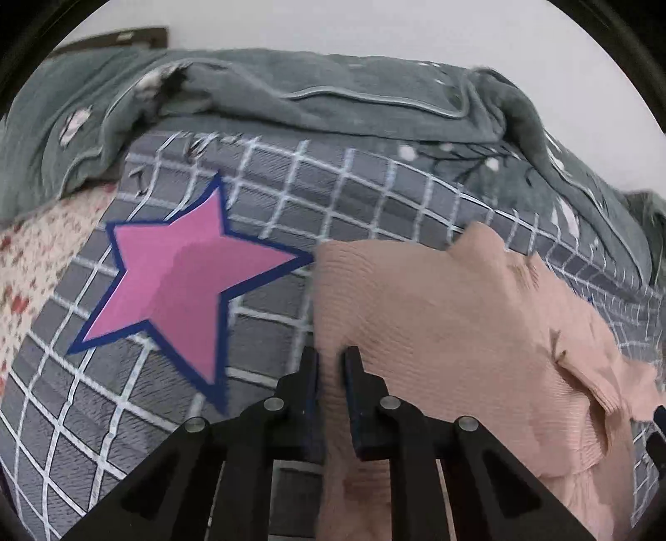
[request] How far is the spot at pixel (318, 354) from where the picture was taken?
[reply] About 0.115 meters.
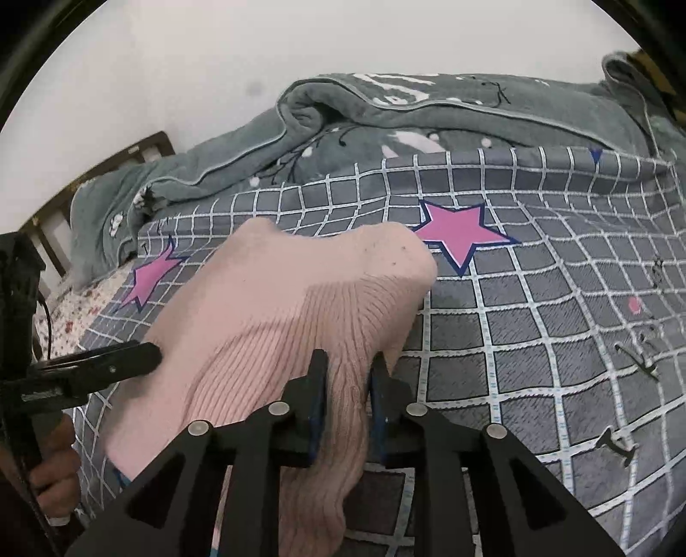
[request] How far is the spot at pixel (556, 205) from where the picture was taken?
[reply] About 0.247 meters.
